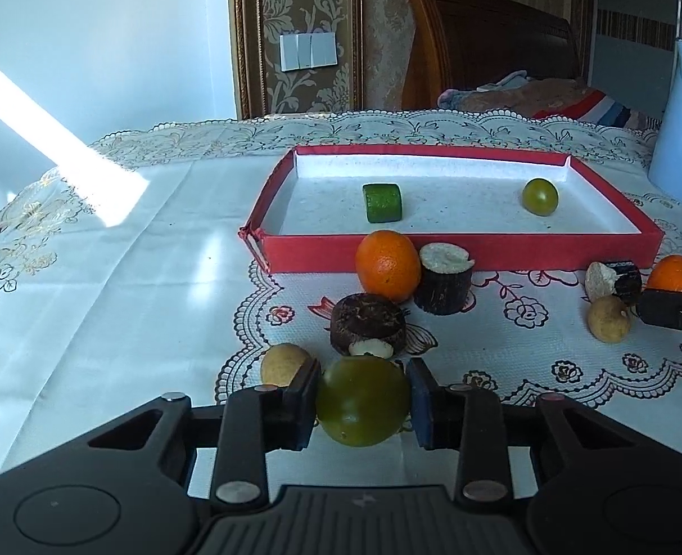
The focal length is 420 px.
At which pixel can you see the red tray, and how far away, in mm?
(517,253), 273 mm

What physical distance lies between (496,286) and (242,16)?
800 mm

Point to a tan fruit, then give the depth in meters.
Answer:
(283, 365), 0.192 meters

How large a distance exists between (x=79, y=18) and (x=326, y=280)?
2.535 ft

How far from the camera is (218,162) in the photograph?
48.0cm

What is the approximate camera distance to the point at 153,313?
0.256m

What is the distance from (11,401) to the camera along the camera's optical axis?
184mm

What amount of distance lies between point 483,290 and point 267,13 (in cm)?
83.8

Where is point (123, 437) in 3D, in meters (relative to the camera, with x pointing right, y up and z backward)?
(-0.049, -0.036, -0.080)

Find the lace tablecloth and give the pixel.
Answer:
(86, 298)

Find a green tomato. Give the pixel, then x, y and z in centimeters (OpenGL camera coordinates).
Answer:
(362,401), at (0.7, -3.9, -12.7)

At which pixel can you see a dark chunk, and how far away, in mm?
(614, 280), 229 mm

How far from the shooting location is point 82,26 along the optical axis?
23.55 inches

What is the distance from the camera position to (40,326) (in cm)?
24.2

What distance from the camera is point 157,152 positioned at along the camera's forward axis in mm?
554

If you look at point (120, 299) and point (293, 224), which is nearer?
point (120, 299)

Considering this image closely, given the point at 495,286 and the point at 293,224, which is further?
the point at 293,224

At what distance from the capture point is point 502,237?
10.35 inches

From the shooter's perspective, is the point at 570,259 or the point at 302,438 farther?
the point at 570,259

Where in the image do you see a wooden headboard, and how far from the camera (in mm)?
(485, 50), 1334 mm

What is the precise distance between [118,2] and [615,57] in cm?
358.2

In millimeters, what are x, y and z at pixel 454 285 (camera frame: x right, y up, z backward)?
(66, -5, -240)

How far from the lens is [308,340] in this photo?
0.237 metres
